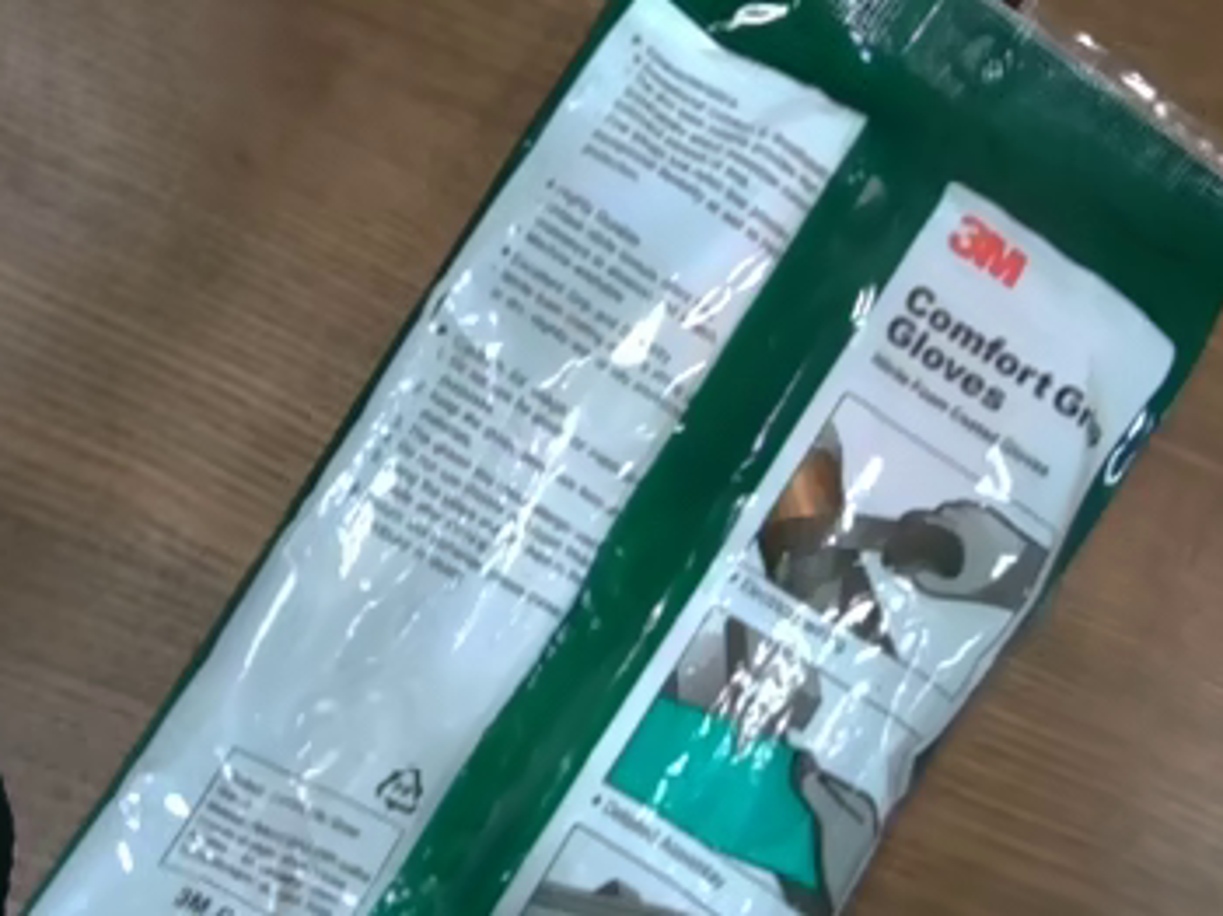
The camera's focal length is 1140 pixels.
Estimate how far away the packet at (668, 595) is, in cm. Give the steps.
Actual span ≈ 13.0 cm
Edge pixels: (361, 396), (924, 761)
Span in the image = √((924 - 361)² + (761 - 396)²) = 671 px
Distance from the camera = focal length · actual span / span in the image = 1140 · 13.0 / 671 = 22.1 cm
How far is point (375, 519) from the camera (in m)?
0.206
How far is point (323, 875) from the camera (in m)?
0.195
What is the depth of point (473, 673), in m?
0.204
